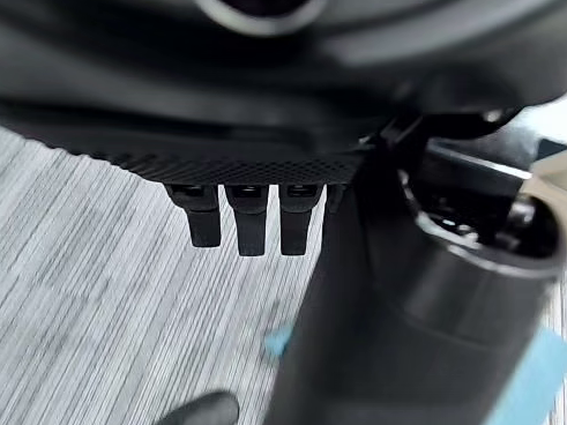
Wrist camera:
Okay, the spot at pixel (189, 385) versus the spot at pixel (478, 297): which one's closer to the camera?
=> the spot at pixel (478, 297)
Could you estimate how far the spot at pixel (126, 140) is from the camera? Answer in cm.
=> 6.7 cm
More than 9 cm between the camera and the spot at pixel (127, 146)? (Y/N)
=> N
